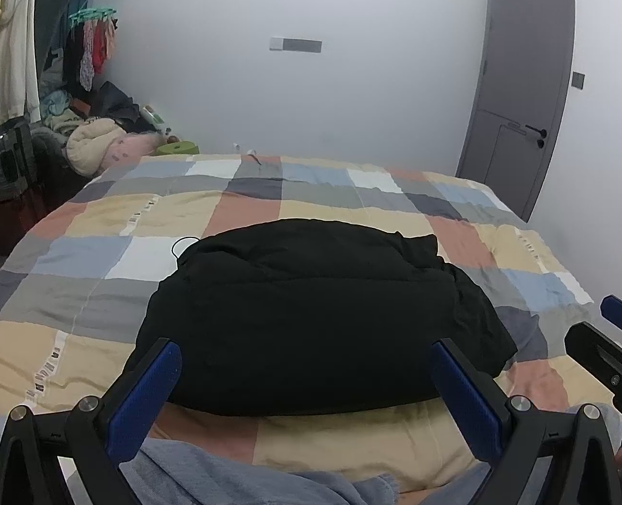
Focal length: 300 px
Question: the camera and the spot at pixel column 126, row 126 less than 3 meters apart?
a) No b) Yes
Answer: b) Yes

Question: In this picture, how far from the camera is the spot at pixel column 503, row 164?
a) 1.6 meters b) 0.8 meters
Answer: a) 1.6 meters

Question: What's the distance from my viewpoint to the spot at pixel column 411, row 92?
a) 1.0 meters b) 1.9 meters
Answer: b) 1.9 meters

